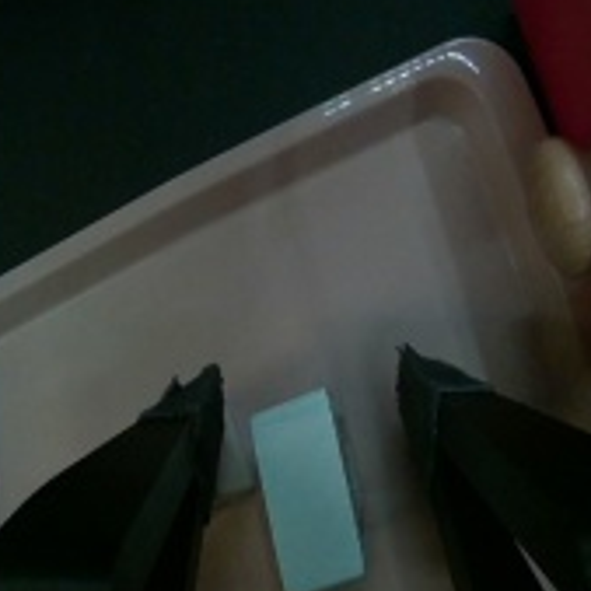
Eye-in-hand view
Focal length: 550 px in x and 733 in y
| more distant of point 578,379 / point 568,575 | point 578,379 |
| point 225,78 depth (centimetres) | 18.7 |
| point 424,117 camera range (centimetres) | 17.2 |
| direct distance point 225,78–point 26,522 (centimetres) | 13.6 |
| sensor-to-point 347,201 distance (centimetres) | 17.3 |
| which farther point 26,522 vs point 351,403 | point 351,403 |
